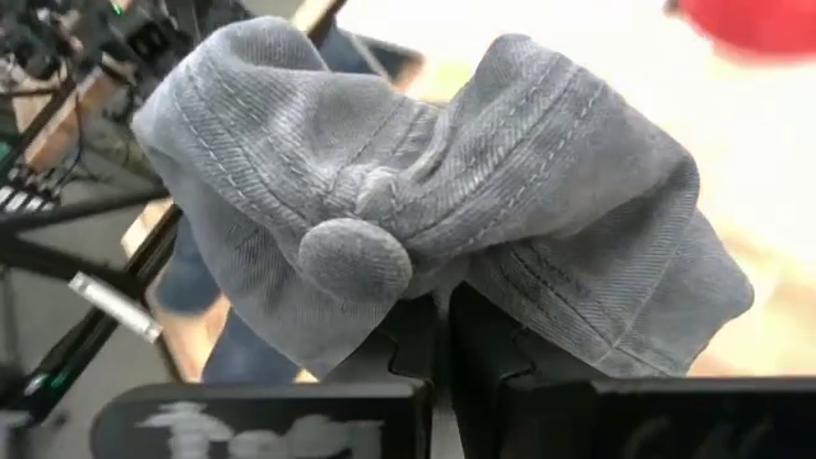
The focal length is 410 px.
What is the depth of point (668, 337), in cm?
10.8
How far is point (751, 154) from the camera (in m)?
0.36
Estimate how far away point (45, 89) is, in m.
1.40
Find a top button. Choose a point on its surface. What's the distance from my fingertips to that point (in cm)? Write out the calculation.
Where the fingertips would meet: at (446, 299), depth ≈ 10.9 cm
Top button: at (355, 255), depth ≈ 8.0 cm
Ahead = object depth - fingertip depth = 8.0 - 10.9 = -2.9 cm
Right of the fingertips ≈ -2.0 cm
Down from the fingertips ≈ -1.3 cm
Straight-line distance = √(ahead² + right² + down²) = √((-2.9)² + (-2.0)² + (-1.3)²) = 3.8 cm
